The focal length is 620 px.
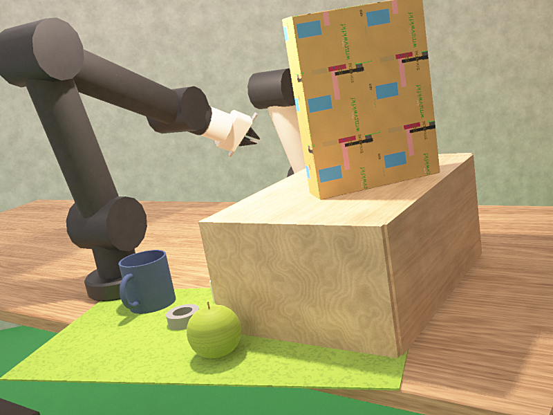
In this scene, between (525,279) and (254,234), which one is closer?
(254,234)

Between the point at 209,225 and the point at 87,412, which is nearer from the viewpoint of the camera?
the point at 209,225

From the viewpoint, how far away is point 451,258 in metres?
0.924

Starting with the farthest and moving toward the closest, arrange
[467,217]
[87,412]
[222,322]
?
1. [87,412]
2. [467,217]
3. [222,322]

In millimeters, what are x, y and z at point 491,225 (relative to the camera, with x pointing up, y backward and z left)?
(-35, -1187, -413)

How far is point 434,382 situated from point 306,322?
193 millimetres

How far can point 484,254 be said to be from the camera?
3.460 feet

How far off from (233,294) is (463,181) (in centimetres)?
39.9

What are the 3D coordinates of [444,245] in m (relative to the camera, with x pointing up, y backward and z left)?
(-0.055, -0.901, -0.245)

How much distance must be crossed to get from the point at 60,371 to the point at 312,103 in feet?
1.722

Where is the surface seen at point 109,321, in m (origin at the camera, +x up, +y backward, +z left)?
(-0.191, -1.041, 0.281)

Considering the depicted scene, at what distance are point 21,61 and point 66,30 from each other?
3.50 inches

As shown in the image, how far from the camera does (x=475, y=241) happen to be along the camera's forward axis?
40.28 inches

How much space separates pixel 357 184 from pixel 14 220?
4.748ft

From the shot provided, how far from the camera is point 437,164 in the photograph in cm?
92.5

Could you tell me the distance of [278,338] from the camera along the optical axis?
871 mm

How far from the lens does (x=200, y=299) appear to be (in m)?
1.069

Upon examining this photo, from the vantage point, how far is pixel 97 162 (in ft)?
3.583

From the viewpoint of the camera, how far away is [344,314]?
2.611 feet

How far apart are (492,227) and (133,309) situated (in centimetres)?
67.9

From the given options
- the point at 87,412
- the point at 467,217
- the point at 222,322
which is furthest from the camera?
the point at 87,412

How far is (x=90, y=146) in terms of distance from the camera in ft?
3.538

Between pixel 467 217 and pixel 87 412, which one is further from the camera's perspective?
pixel 87 412
